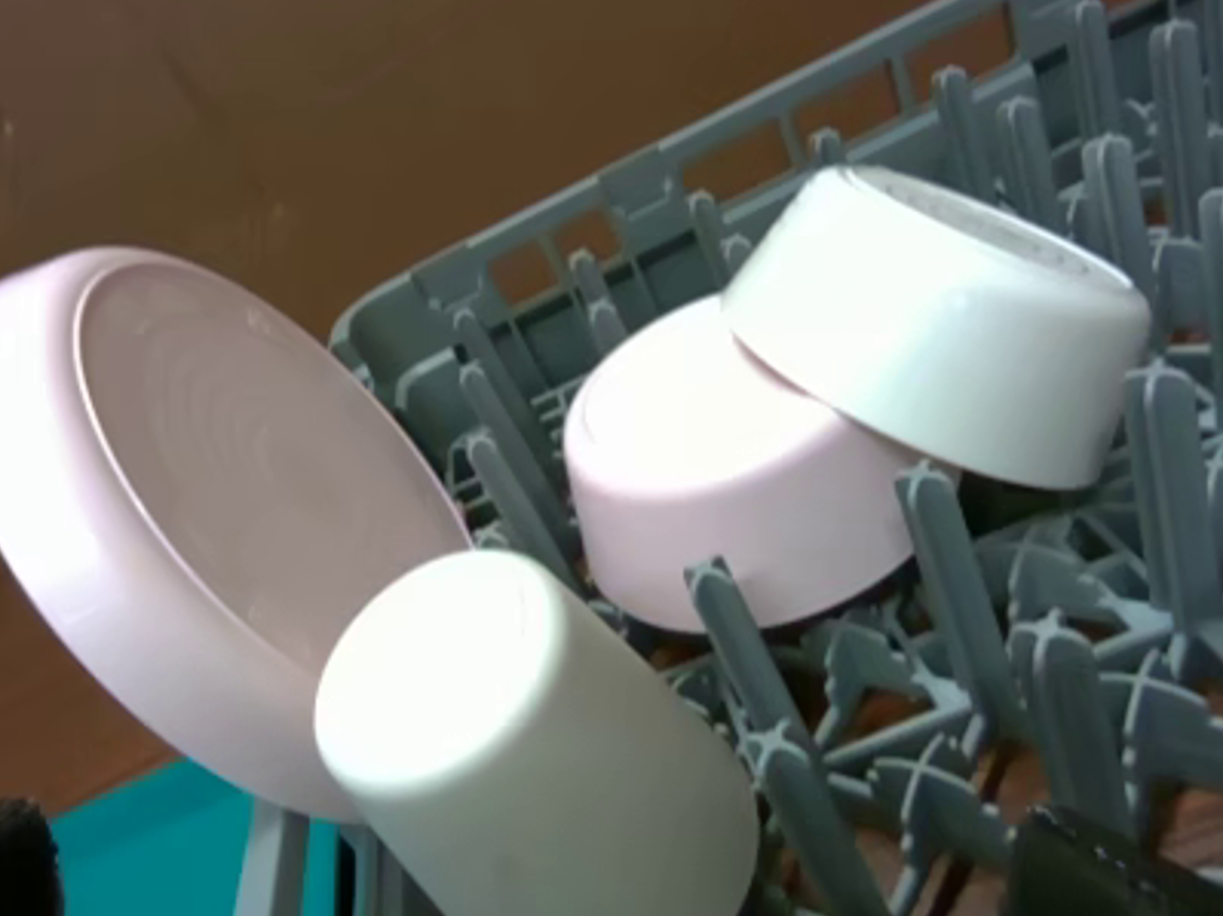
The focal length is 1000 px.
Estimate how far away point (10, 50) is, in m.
0.525
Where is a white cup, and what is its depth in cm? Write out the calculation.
Location: (553, 794)
Endpoints: (427, 889), (649, 668)
Size in the image = sqrt((649 - 427)^2 + (889 - 668)^2) = 313 px
Real size ≈ 6.0 cm
Depth = focal length * real size / size in the image = 1000 * 6.0 / 313 = 19.2 cm
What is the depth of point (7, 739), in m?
0.515
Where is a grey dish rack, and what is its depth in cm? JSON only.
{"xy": [1200, 127], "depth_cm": 34.2}
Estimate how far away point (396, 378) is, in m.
0.473
